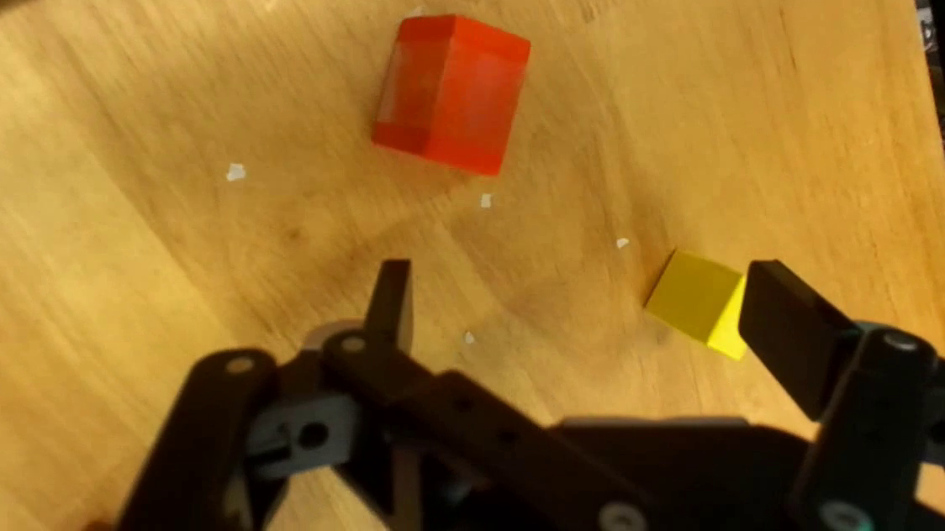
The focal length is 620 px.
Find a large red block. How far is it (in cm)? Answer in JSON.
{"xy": [458, 97], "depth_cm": 16.9}
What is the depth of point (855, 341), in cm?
12.4
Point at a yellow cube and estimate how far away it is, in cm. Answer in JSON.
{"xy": [694, 295], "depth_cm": 23.2}
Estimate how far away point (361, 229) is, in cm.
20.2
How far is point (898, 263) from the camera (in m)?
0.290
